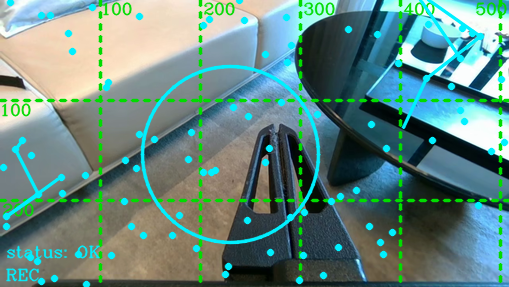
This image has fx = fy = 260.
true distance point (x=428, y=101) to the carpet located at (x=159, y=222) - 33.9 inches.
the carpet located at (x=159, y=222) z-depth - 33.7 inches.
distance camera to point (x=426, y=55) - 33.2 inches.
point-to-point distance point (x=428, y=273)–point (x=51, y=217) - 48.2 inches.
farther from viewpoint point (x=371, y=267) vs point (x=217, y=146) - Point (x=217, y=146).
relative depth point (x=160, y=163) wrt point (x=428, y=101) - 14.6 inches.
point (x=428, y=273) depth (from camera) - 31.7 inches.
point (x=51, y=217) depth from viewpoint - 33.6 inches.
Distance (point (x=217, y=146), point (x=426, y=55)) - 32.7 inches.
